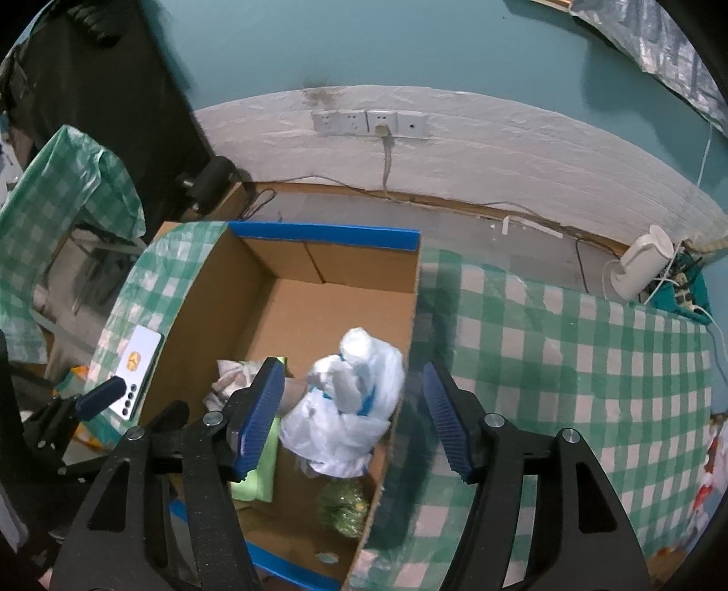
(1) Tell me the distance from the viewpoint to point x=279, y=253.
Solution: About 0.331 m.
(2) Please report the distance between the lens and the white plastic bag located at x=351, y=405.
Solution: About 0.148 m.
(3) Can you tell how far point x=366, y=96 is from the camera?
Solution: About 0.623 m.
